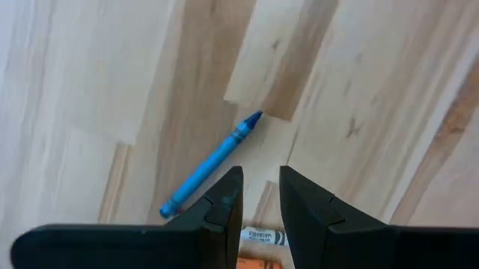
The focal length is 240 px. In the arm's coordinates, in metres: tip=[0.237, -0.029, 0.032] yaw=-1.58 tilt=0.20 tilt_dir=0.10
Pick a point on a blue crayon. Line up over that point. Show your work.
Blue crayon: pixel (233, 140)
Going straight down, the gripper lands at: (258, 156)
Gap right in the image ≈ -0.015 m
Gap up in the image ≈ 0.011 m
Image right, in the arm's axes = (cos(yaw), sin(yaw)) = (cos(-1.58), sin(-1.58)) = (-0.009, -1.000)
Image up, in the arm's axes = (-sin(yaw), cos(yaw)) = (1.000, -0.009)
Move = gap right * image right + gap up * image up = -0.015 * (-0.009, -1.000) + 0.011 * (1.000, -0.009) = (0.011, 0.015) m
New position = tip + move = (0.237, -0.029) + (0.011, 0.015) = (0.248, -0.014) m
Distance to move = sqrt(0.011^2 + 0.015^2) = 0.019 m
Lined up before the move (within 0.02 m)? 0.019 < 0.02, so yes
